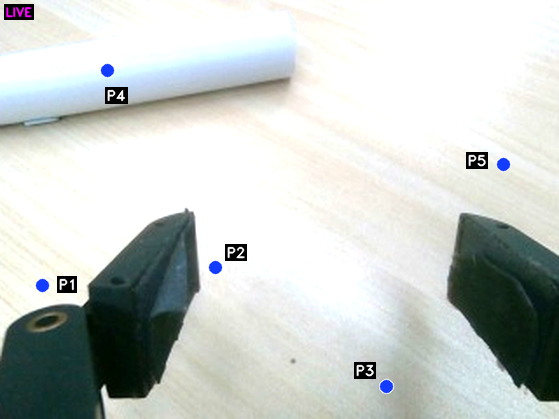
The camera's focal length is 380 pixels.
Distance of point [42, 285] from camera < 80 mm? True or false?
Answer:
False
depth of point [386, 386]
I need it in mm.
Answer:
Approximately 112 mm
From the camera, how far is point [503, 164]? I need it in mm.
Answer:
Approximately 147 mm
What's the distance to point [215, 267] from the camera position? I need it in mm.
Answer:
Approximately 131 mm
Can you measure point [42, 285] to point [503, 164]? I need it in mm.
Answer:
Approximately 176 mm
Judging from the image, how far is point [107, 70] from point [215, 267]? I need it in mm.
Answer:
Approximately 86 mm
